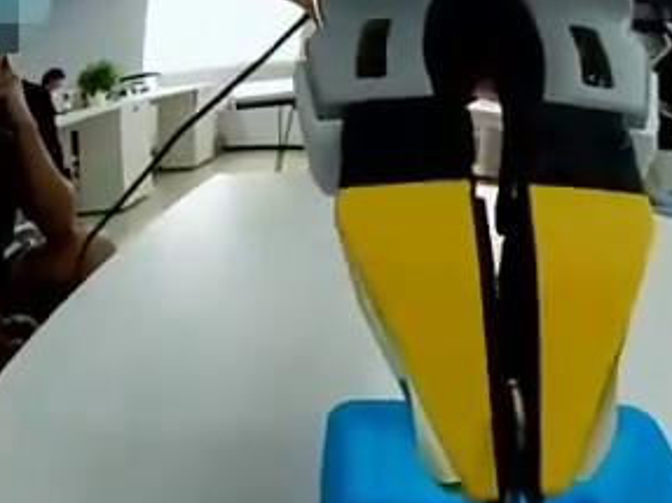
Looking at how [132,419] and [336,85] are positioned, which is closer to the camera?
[336,85]

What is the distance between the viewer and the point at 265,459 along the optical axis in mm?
209

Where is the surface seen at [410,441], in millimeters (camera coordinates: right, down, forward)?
(25, 66, 164)

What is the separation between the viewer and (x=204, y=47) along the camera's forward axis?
167.71 inches

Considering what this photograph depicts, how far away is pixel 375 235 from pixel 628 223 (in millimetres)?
40

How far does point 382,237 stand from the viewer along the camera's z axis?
0.240 ft

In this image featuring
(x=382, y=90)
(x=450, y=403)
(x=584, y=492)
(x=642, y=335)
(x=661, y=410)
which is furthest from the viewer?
(x=642, y=335)

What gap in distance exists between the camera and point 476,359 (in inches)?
2.44

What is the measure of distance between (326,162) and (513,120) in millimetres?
36

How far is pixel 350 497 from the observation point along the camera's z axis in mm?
163

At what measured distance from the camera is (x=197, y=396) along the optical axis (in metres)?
0.254

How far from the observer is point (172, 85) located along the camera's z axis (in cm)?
441.7

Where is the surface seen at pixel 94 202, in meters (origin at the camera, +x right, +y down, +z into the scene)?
(-1.710, -0.441, 3.189)

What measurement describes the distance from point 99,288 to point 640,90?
0.400 m

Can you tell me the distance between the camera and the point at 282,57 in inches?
164.14

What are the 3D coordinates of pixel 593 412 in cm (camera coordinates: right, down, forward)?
(3.4, 2.1, 5.6)

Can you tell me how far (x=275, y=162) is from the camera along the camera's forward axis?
13.111 feet

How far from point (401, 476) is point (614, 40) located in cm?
15.8

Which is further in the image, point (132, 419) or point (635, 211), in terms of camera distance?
point (132, 419)

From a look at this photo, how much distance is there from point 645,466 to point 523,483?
0.128 metres

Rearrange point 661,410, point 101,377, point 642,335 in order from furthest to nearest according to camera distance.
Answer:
point 642,335 > point 101,377 > point 661,410

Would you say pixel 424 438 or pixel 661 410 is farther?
pixel 661 410

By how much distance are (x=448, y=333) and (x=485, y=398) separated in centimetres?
1.0
